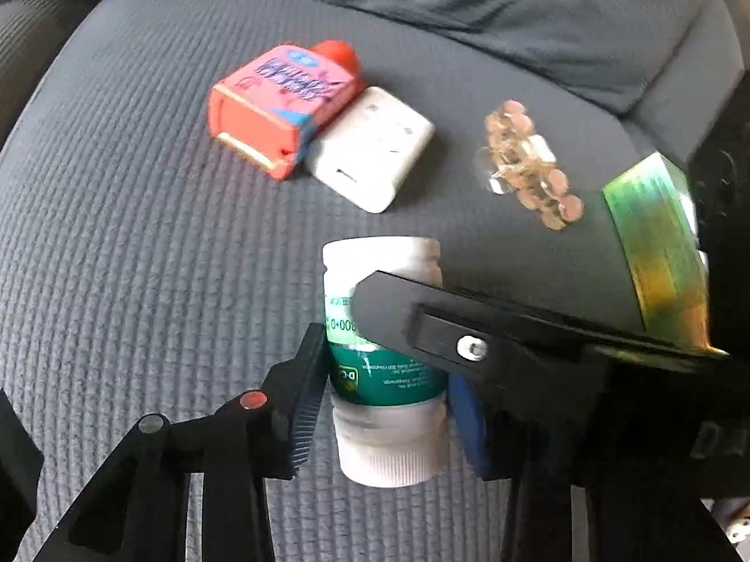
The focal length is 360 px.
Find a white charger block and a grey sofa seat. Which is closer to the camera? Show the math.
White charger block: pixel (372, 148), depth ≈ 15.9 cm
Grey sofa seat: pixel (104, 252), depth ≈ 11.4 cm
Comparison: 11.4 < 15.9
Closer to the camera: grey sofa seat
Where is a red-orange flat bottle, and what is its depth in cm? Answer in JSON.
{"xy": [282, 108], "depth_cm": 13.5}
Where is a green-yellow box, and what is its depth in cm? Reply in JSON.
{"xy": [657, 240], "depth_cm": 22.7}
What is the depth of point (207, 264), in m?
0.13
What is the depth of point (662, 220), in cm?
22.3
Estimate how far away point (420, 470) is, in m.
0.09
